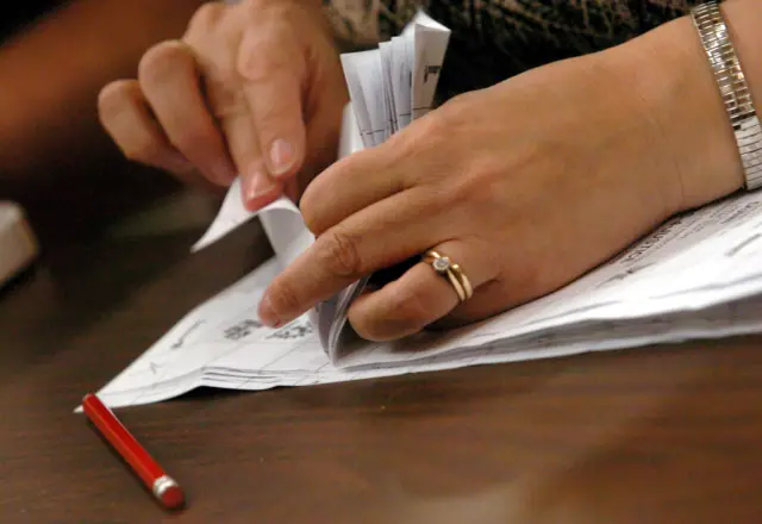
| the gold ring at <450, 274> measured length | 21 mm. |
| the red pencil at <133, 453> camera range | 354 mm. |
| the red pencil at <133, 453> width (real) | 7 mm. |
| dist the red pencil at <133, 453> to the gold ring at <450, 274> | 122 mm. |
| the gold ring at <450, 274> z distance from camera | 349 mm. |
